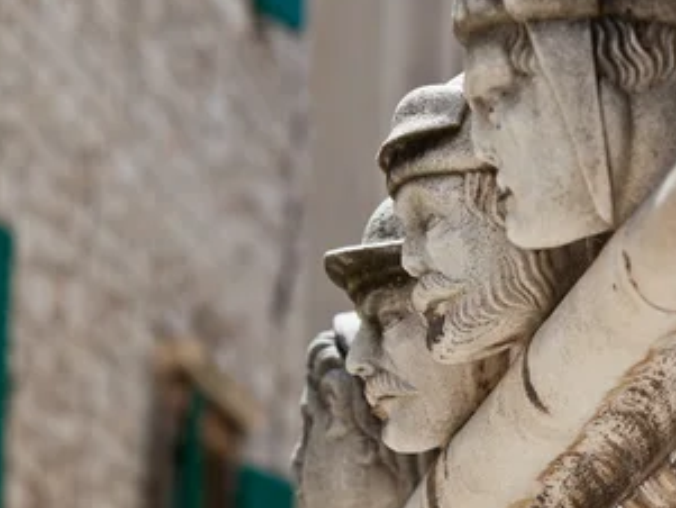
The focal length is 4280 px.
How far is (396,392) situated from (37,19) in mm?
11401

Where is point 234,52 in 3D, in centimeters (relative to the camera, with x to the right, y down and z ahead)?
(-47, -91, 1928)

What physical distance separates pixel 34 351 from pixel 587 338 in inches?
465

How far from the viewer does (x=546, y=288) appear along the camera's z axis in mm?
4215

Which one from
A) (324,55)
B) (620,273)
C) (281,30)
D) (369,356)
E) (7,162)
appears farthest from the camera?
(281,30)

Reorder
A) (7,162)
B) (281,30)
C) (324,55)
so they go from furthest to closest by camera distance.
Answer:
1. (281,30)
2. (7,162)
3. (324,55)

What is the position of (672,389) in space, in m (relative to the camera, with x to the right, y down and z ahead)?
(0.31, 0.13, 4.02)

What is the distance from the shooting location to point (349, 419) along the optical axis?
5.27 metres

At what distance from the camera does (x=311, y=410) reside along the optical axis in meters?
5.34

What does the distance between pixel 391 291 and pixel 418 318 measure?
9 centimetres

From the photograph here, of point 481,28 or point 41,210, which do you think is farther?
point 41,210

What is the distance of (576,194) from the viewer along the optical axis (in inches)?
153

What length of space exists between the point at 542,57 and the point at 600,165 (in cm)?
11

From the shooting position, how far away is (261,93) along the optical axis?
1967cm

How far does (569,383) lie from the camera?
4.10m

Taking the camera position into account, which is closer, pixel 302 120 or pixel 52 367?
pixel 52 367

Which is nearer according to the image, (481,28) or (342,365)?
(481,28)

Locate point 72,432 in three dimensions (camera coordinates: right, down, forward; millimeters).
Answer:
(-999, 673, 16151)

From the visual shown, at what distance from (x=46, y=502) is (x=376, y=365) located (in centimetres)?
1103

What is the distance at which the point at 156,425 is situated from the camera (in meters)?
17.5

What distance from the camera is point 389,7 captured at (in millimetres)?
11358

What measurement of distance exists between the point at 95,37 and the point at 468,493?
40.5 ft

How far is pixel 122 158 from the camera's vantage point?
56.2ft
